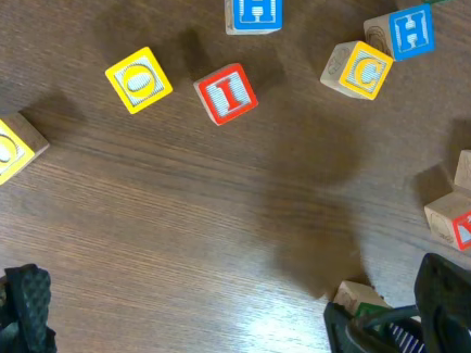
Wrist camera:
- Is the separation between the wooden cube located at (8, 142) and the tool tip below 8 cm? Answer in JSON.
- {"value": false}
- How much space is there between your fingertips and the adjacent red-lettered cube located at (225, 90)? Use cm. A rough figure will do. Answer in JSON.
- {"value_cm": 15}
